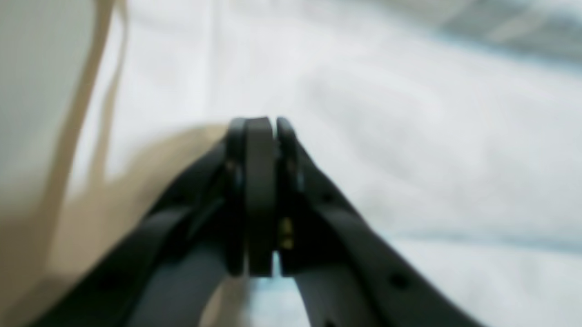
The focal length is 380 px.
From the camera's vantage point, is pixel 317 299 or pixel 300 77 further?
pixel 300 77

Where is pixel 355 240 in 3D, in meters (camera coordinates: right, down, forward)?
(0.012, 0.015, 0.075)

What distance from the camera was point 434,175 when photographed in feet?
0.46

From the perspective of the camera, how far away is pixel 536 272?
5.44 inches

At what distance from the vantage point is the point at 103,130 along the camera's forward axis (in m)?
0.14

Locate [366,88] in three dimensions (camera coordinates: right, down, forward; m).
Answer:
(0.028, -0.028, 0.144)

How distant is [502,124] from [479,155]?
1.5cm

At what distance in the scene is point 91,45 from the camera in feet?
0.46

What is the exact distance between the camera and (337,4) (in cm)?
14.8

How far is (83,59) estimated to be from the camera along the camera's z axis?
0.14 metres

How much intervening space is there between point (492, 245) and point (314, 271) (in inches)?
3.29

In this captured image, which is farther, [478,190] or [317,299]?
[478,190]

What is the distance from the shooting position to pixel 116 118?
0.446 feet

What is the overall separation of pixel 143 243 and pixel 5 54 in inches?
5.01

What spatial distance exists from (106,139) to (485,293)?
146 mm

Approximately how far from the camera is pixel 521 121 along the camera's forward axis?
0.475 feet

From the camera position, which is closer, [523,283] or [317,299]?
[317,299]

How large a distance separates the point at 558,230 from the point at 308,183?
0.330 ft

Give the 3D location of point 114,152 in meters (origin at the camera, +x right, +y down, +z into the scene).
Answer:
(-0.065, -0.004, 0.134)

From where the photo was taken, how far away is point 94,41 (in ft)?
0.46

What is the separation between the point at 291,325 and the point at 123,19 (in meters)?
0.13
